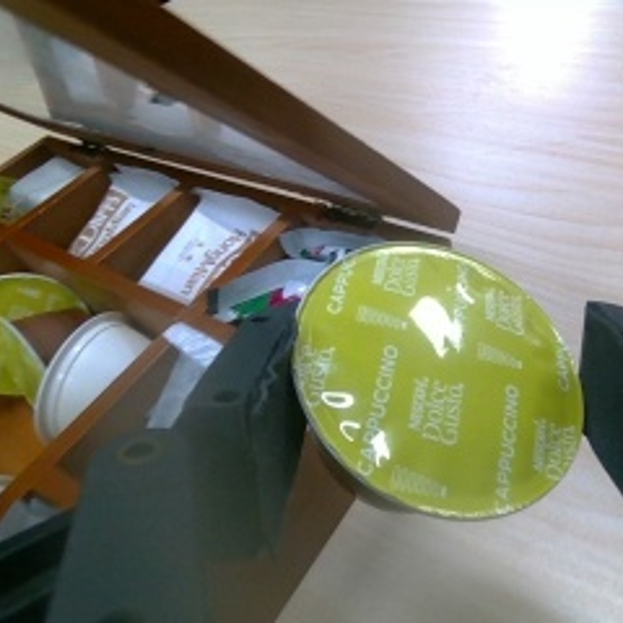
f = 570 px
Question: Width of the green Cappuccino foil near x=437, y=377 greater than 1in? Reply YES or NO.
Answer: YES.

